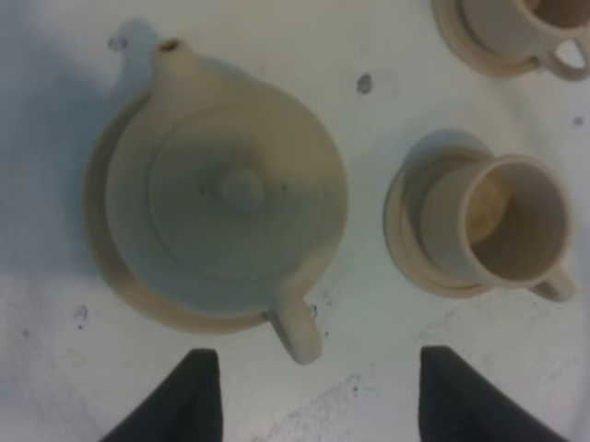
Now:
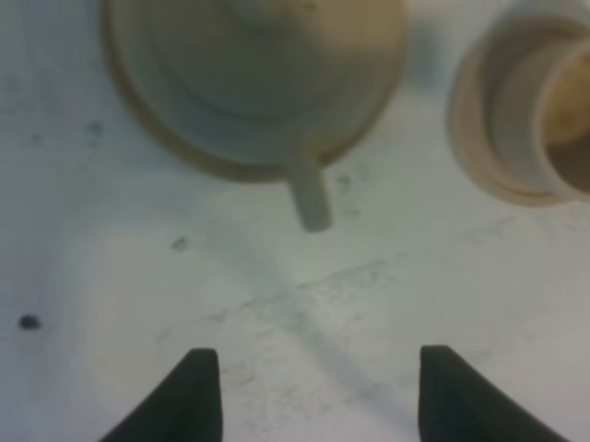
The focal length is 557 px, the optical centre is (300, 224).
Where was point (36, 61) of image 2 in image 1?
[19, 267]
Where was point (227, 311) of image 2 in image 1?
out of view
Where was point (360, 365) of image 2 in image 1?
out of view
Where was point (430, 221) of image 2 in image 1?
[389, 328]
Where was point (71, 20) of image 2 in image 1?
[48, 225]
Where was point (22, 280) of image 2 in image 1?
out of view
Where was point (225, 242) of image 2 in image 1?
hidden
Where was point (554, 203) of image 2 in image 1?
[482, 290]
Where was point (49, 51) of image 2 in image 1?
[30, 255]
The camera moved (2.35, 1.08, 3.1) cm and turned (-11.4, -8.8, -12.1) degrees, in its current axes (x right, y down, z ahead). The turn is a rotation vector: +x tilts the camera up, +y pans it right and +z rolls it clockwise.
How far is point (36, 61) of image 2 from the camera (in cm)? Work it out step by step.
In image 1: (19, 267)
Lens distortion: small
Corrected for the turn = (19, 267) rotated by (11.4, 8.8, 12.1) degrees = (125, 109)
Disparity in x = 125 − 36 = 89 px
Pixels from centre = 125 − 300 = -175 px
Depth = (focal length × move right − pixels from centre × move ahead) / disparity = (557 × 2.35 − (-175) × 3.1) / 89 = (1308.95 − (-542.5)) / 89 = 1851.45 / 89 = 20.8 cm
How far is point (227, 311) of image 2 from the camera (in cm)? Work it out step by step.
In image 1: out of view, so can't triangulate
Depth ≈ 23.5 cm
